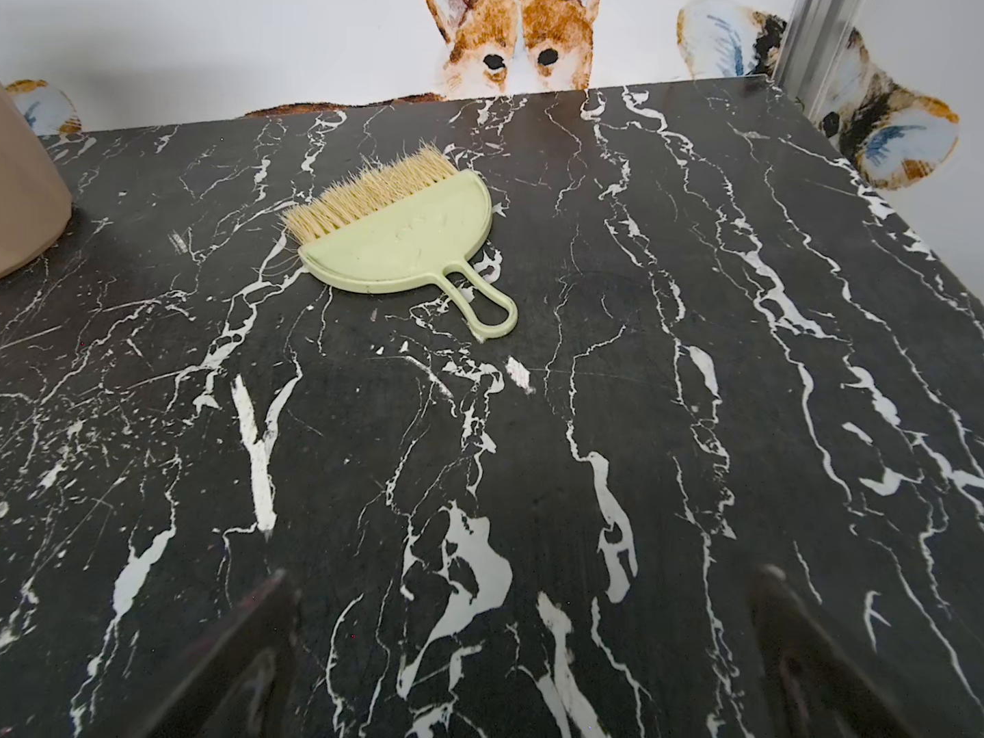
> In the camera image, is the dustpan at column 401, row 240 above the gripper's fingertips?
yes
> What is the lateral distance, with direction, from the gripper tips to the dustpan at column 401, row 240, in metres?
left by 0.077 m
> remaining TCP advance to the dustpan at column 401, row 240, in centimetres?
19.9 cm
